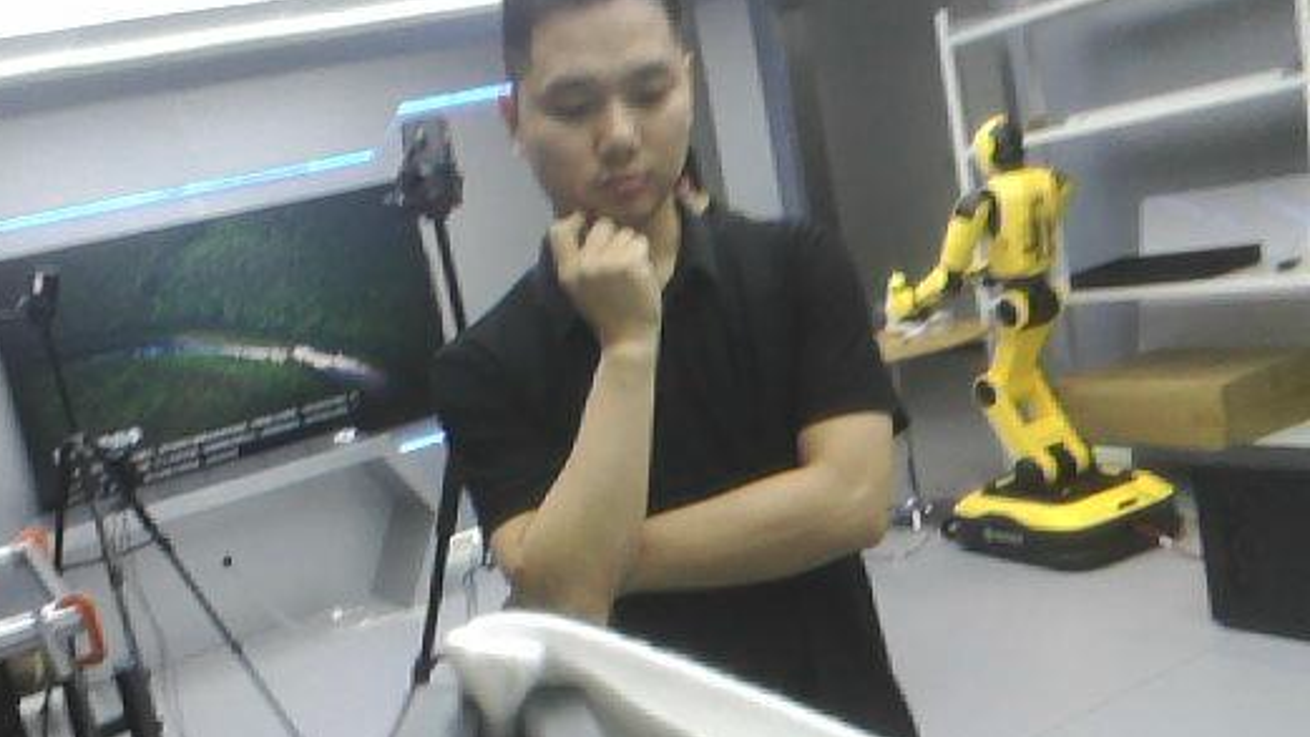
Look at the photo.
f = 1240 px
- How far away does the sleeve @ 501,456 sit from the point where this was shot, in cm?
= 116.2
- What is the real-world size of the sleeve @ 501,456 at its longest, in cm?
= 17.2
